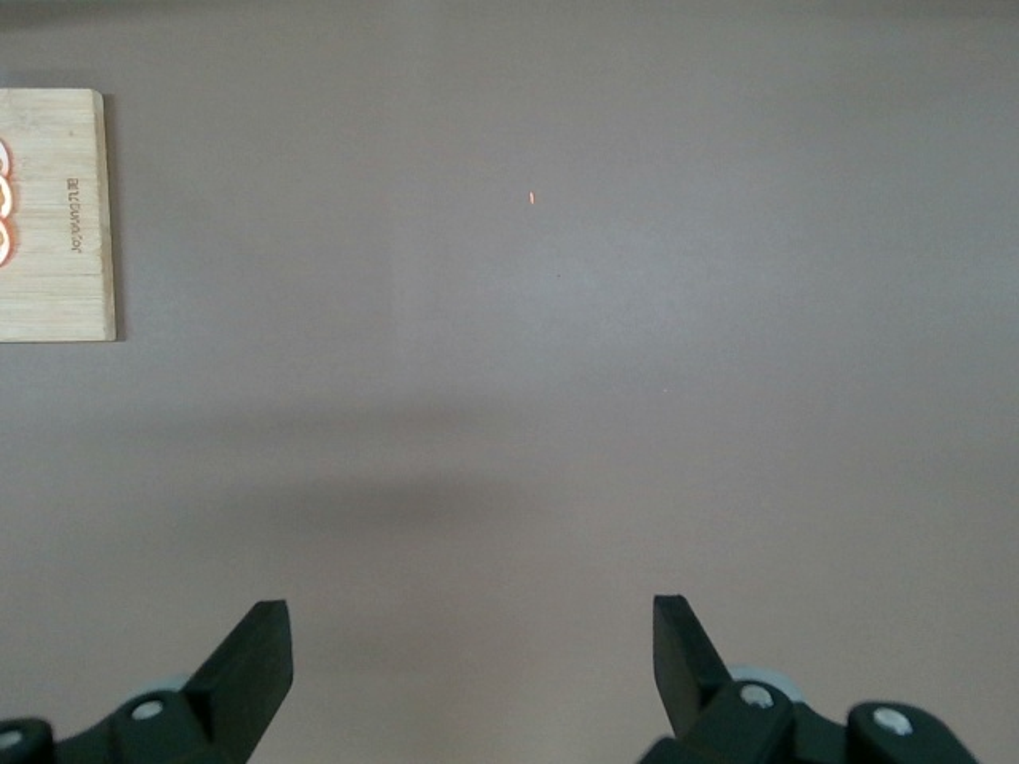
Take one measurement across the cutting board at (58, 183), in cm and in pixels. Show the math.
Physical size ~ 23.7 cm
Edge pixels: (58, 89), (58, 341)
Size in the image = 341 - 89 = 252 px
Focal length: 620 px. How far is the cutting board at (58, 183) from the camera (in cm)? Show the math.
Depth = focal length * physical size / size in the image = 620 * 23.7 / 252 = 58.3 cm
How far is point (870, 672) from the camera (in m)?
0.635
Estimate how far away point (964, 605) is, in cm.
63.0
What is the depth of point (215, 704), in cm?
11.5
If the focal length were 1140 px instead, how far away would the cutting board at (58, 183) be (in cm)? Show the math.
Depth = focal length * physical size / size in the image = 1140 * 23.7 / 252 = 107.2 cm
